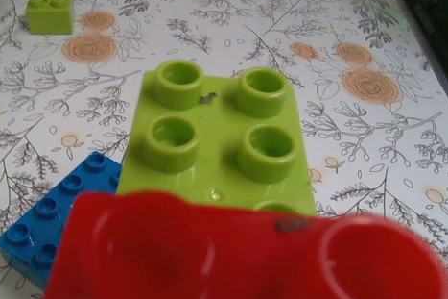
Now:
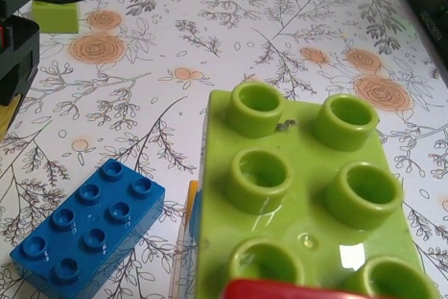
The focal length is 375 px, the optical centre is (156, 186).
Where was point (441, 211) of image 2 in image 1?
[424, 200]
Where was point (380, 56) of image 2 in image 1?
[371, 49]
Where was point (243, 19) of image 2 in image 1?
[234, 17]
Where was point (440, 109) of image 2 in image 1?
[429, 100]
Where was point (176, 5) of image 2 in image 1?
[169, 4]
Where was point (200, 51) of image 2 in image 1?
[191, 48]
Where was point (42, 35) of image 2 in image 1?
[37, 36]
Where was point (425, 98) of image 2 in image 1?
[414, 90]
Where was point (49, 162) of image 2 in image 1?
[39, 157]
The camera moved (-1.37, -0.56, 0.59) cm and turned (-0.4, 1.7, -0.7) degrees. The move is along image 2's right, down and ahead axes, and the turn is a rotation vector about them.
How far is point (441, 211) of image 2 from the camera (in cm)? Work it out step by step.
Same point in image 1: (424, 200)
Lens distortion: small
With the camera's turn undone = (424, 200) rotated by (0.4, -1.7, 0.7) degrees = (407, 200)
Parallax in x = 407 − 441 = -34 px
Pixels from centre = 407 − 156 = 251 px
Depth = (focal length × move right − pixels from centre × move ahead) ÷ parallax = (375 × (-1.37) − 251 × 0.59) ÷ (-34) = (-513.75 − 148.09) ÷ (-34) = -661.84 ÷ (-34) = 19.5 cm
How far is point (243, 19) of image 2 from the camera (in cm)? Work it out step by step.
Same point in image 1: (234, 17)
Lens distortion: small
With the camera's turn undone = (234, 17) rotated by (0.4, -1.7, 0.7) degrees = (225, 16)
Parallax in x = 225 − 243 = -18 px
Pixels from centre = 225 − 156 = 69 px
Depth = (focal length × move right − pixels from centre × move ahead) ÷ parallax = (375 × (-1.37) − 69 × 0.59) ÷ (-18) = (-513.75 − 40.71) ÷ (-18) = -554.46 ÷ (-18) = 30.8 cm
